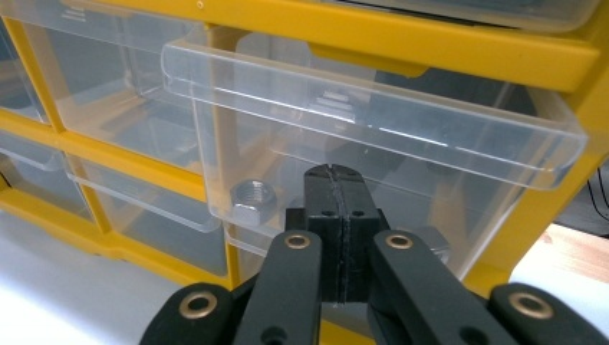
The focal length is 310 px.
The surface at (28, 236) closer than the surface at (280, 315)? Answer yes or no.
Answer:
No
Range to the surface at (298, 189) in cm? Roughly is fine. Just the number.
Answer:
13
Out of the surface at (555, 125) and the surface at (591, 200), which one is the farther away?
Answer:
surface at (591, 200)
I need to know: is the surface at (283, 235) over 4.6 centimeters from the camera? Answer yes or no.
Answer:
Yes
